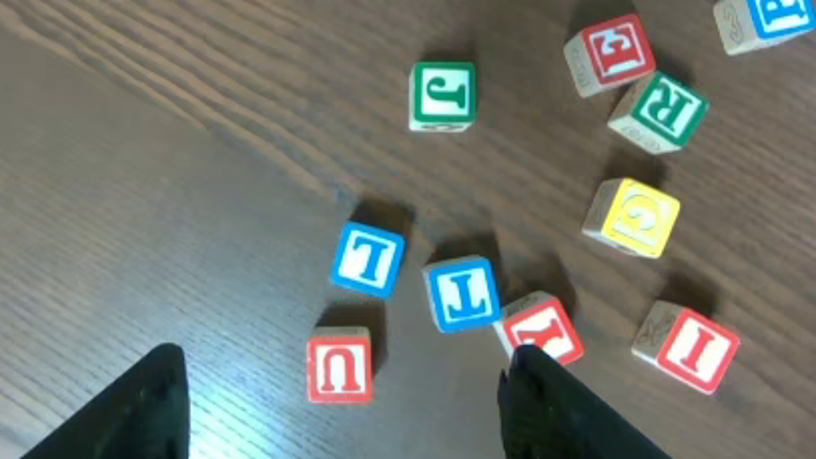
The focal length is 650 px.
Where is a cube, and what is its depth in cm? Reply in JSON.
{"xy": [630, 215], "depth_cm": 31.0}
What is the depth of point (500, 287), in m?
0.34
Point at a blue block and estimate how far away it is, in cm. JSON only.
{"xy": [371, 249], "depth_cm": 31.3}
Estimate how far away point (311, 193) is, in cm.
34.7
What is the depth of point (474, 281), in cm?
31.0
